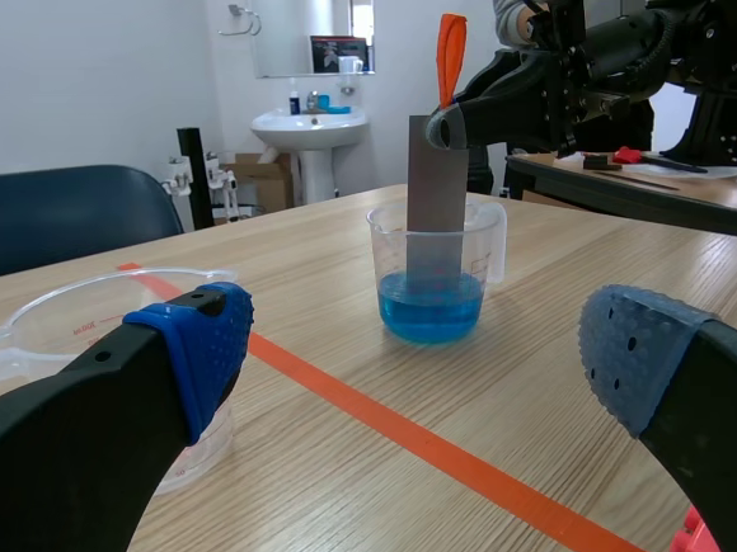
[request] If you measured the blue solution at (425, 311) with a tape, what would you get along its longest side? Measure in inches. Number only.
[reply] 2.9
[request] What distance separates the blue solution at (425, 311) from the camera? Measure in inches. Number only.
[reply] 13.7
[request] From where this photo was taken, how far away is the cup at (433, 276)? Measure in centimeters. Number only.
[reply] 33.3
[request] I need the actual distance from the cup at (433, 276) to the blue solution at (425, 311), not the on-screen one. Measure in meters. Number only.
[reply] 0.029
